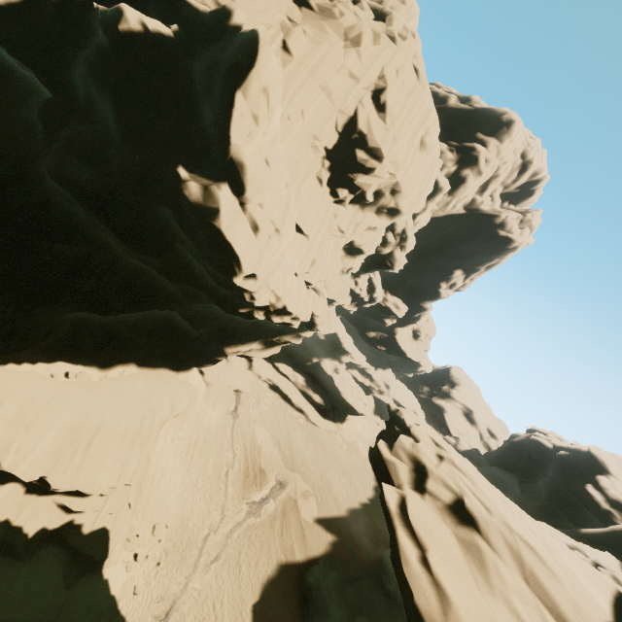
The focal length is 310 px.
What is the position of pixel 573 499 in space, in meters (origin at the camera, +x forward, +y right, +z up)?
(31.75, 26.84, -19.20)

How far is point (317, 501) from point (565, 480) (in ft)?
86.9

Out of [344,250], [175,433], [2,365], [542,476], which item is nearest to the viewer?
[2,365]

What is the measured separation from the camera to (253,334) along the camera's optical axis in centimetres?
2442

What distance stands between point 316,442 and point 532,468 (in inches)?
1169

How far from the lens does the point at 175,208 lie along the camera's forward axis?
8.49 metres

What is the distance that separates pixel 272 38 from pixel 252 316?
11.1 m

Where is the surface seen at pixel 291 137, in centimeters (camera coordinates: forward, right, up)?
(1463, -94, 816)

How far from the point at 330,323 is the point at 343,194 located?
12012 mm

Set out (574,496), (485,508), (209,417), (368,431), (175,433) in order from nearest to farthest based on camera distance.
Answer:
(485,508) < (175,433) < (209,417) < (574,496) < (368,431)

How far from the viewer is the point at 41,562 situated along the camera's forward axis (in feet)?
48.2

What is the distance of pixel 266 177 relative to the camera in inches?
374

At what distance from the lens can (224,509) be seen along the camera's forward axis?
79.2 ft

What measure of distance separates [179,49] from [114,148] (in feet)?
11.1

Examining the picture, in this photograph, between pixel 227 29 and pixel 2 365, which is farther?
pixel 2 365

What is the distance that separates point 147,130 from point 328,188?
11.9 metres

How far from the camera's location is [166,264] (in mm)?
11398

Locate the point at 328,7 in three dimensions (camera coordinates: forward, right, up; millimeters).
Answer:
(16234, 888, 15854)

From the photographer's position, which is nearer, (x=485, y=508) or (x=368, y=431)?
(x=485, y=508)

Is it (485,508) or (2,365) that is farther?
(2,365)

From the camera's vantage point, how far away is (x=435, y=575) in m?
7.45

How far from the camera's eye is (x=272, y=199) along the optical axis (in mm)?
9828

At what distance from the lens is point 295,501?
28.0 meters
